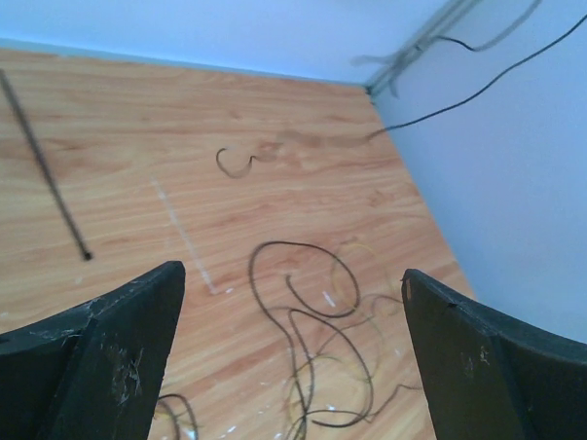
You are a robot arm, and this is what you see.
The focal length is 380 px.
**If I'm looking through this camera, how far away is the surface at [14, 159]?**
392 mm

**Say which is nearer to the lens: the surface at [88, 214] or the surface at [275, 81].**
the surface at [88, 214]

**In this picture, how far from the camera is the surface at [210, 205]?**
506 mm

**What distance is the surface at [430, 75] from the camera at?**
844 mm

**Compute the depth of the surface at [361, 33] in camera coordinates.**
745 mm

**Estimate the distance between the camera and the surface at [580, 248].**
691 mm

